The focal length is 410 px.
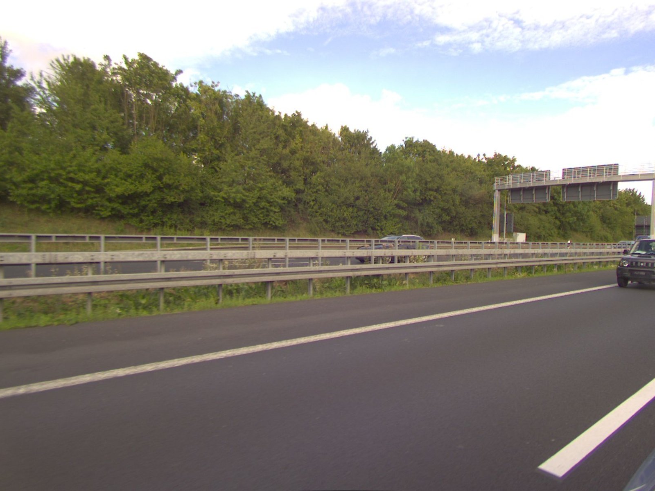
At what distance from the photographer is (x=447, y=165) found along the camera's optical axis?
163 feet

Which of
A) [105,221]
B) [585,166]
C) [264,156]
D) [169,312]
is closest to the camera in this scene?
[169,312]

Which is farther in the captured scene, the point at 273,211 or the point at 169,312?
the point at 273,211

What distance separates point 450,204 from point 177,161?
99.5 ft

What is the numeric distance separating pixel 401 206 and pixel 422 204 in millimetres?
2414

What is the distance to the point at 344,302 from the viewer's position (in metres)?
9.55

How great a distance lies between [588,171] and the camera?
1639 inches

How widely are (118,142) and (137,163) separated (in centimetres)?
447

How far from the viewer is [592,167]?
1640 inches

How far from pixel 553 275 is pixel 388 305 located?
1161cm

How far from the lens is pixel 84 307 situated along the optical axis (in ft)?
30.7

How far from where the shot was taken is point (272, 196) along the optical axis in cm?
3292

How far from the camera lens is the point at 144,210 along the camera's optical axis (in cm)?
2819

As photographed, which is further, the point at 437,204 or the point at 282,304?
the point at 437,204

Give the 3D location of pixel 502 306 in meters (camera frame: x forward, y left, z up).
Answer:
(9.18, -4.05, -1.34)

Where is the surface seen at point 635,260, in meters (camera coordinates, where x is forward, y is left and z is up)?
(13.33, -10.47, -0.50)

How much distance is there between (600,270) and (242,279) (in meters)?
20.0

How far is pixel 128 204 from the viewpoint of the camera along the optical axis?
27751mm

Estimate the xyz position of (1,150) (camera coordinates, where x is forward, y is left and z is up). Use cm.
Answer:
(2488, 1919, 537)

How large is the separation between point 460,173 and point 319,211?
24.5 meters

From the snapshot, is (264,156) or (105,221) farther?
(264,156)

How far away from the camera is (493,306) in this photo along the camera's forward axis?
29.8 ft

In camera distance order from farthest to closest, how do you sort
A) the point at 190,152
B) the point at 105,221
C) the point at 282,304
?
1. the point at 190,152
2. the point at 105,221
3. the point at 282,304
